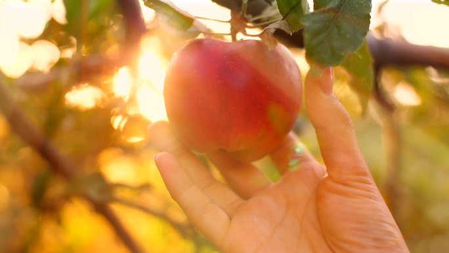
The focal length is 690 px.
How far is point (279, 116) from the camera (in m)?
0.396
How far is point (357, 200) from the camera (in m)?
0.418
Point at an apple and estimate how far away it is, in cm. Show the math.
Location: (233, 96)
Endpoints: (163, 91), (300, 100)
Span in pixels = √((300 − 163)² + (100 − 91)²) = 137 px
Actual span ≈ 7.7 cm
Distance from the camera = focal length × actual span / span in pixels = 690 × 7.7 / 137 = 38.8 cm
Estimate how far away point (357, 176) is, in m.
0.422
